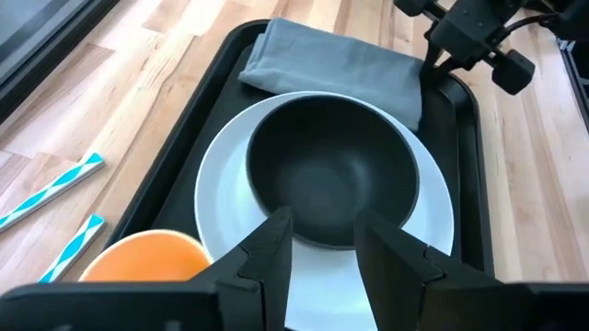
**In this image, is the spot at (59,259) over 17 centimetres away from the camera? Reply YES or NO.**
YES

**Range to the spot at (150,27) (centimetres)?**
41.8

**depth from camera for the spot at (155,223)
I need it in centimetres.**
28.8

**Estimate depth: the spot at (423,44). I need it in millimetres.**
479

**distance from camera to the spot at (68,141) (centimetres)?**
31.9

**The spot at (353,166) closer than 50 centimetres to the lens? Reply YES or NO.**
YES

